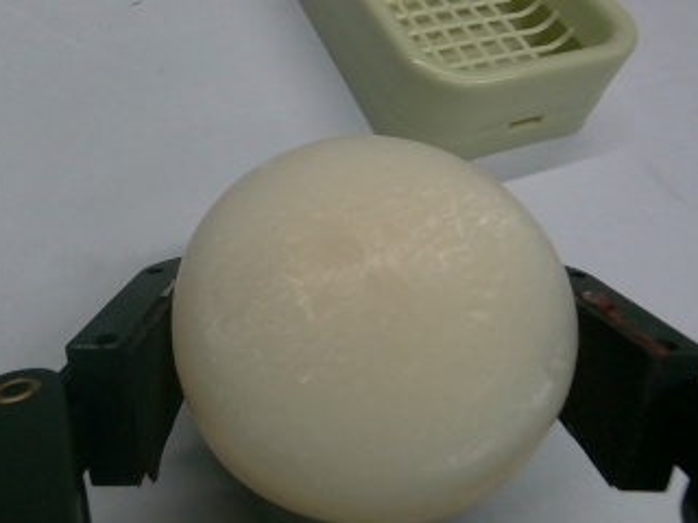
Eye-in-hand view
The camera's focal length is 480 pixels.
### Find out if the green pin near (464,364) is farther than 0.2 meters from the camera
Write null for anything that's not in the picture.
null

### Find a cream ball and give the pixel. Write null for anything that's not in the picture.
(374,327)

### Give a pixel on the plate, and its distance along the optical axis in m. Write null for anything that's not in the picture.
null

